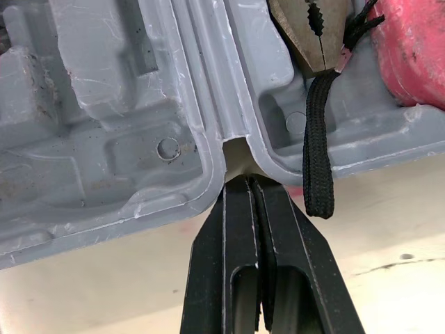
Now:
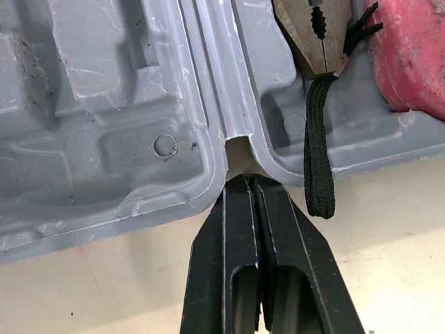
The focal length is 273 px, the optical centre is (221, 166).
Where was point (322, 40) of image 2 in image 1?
moved
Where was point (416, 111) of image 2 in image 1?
moved
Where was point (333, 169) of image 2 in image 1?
on the gripper
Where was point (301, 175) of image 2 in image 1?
on the gripper
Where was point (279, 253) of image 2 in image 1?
on the gripper
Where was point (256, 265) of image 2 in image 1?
on the gripper
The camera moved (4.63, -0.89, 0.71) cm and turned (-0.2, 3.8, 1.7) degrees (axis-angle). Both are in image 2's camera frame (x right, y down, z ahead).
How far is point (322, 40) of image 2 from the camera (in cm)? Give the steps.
Match in image 1: it moved, so can't triangulate
Estimated depth ~ 9.1 cm
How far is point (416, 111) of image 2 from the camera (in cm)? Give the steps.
Match in image 1: it moved, so can't triangulate
Estimated depth ~ 8.9 cm
